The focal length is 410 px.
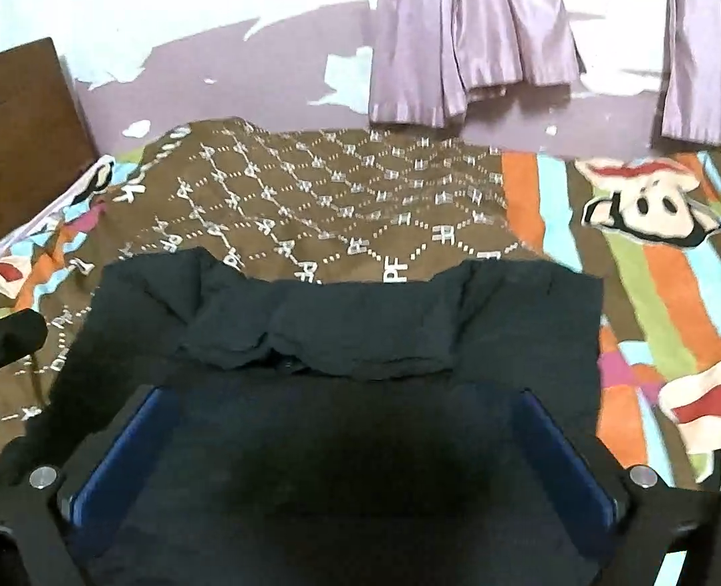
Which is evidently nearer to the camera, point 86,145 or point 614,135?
point 614,135

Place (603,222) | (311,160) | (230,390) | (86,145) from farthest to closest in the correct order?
(86,145) → (311,160) → (603,222) → (230,390)

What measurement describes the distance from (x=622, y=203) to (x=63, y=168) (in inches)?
58.06

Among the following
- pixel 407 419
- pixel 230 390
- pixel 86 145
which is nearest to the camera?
pixel 407 419

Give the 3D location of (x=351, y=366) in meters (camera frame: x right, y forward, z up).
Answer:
(-0.008, 0.340, -0.061)

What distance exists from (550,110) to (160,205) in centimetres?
89.5

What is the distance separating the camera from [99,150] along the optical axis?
45.34 inches

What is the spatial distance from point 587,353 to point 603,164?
67.7cm

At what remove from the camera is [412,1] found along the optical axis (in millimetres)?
719

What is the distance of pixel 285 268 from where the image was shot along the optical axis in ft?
1.609

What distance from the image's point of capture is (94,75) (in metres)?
0.971

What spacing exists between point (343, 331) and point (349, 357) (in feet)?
0.093

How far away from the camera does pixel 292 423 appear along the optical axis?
0.929 feet

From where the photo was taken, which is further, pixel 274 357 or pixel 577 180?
pixel 577 180

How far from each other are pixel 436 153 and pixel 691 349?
1.931 feet

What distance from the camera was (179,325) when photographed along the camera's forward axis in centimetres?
37.5

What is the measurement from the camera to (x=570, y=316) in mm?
315

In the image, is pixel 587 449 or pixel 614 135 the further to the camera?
pixel 614 135

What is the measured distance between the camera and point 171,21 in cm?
85.0

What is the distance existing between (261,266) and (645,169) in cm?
81.6

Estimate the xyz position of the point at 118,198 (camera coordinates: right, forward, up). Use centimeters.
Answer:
(-49.5, 72.1, 19.0)

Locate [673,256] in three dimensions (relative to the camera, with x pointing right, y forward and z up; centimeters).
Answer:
(53.6, 55.0, 5.3)

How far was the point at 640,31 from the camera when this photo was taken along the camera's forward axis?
654 millimetres
